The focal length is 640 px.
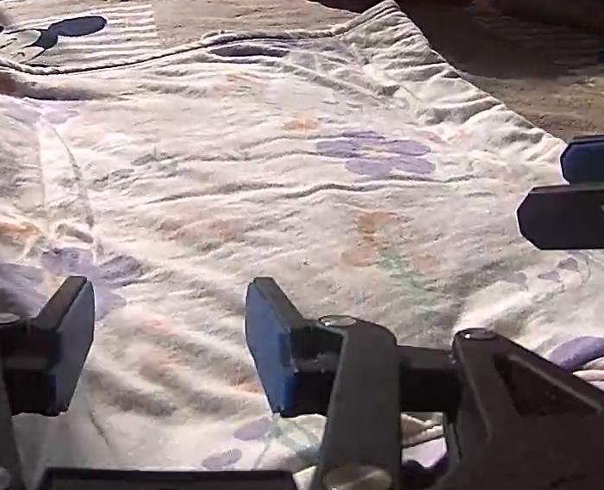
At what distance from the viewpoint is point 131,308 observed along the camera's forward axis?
206 millimetres

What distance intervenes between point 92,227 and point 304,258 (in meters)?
0.08

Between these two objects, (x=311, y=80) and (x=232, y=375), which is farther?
(x=311, y=80)

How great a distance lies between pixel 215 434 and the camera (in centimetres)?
16.6

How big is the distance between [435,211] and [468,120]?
10.1cm

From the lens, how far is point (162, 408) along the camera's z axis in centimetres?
17.3

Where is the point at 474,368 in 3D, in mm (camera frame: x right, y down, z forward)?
(26, 19, 92)

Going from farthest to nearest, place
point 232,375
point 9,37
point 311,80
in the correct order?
point 9,37 → point 311,80 → point 232,375

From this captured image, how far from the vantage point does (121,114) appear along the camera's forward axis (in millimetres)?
323

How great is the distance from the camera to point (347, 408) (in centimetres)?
8.3

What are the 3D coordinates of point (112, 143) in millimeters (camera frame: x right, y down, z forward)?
(-91, -48, 297)

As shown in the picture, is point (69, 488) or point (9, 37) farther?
point (9, 37)

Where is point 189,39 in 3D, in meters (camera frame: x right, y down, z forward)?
(-0.088, -0.164, 0.489)

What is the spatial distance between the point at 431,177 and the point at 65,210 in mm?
159

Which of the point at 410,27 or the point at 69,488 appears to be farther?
the point at 410,27

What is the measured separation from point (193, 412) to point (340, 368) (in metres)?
0.09

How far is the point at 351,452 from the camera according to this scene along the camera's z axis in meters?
0.07

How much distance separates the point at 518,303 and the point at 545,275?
23 mm

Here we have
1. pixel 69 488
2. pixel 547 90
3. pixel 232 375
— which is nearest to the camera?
pixel 69 488

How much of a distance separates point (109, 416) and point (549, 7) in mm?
581

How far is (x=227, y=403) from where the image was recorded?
176 mm

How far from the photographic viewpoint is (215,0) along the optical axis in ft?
1.94

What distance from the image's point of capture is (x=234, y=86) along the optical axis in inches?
13.83
